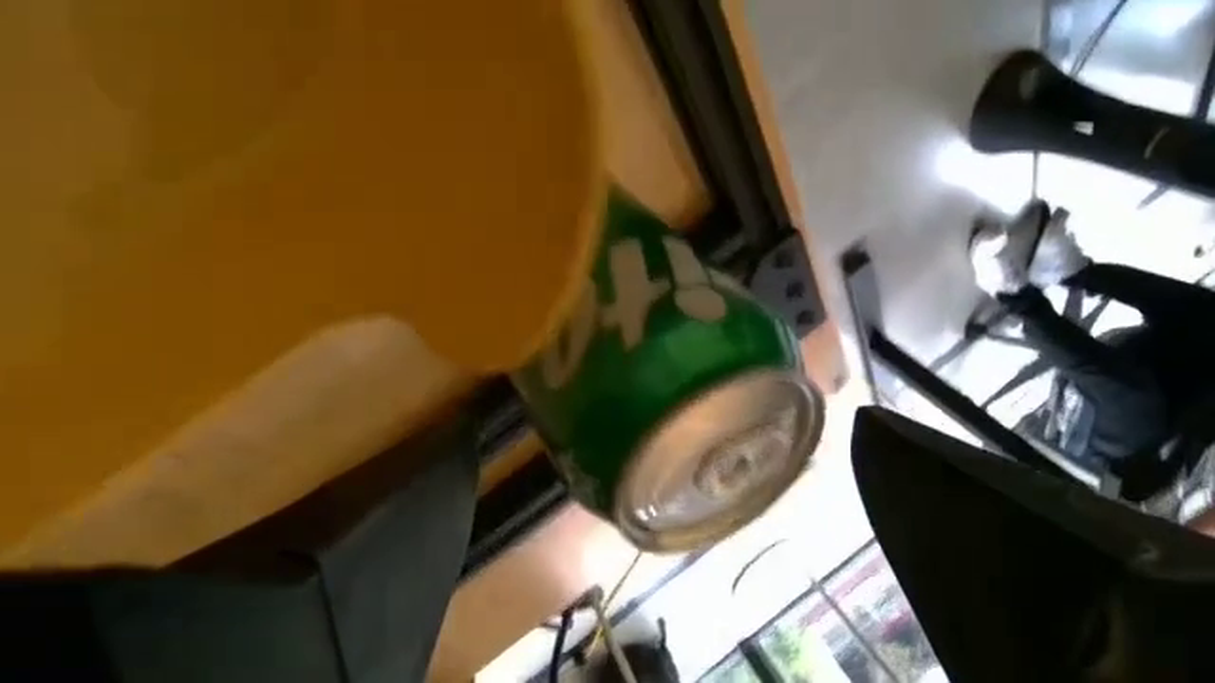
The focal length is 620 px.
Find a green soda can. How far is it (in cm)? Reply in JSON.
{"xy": [672, 399], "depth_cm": 12.2}
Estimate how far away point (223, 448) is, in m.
0.213
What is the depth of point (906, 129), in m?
1.523
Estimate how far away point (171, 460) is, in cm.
20.7
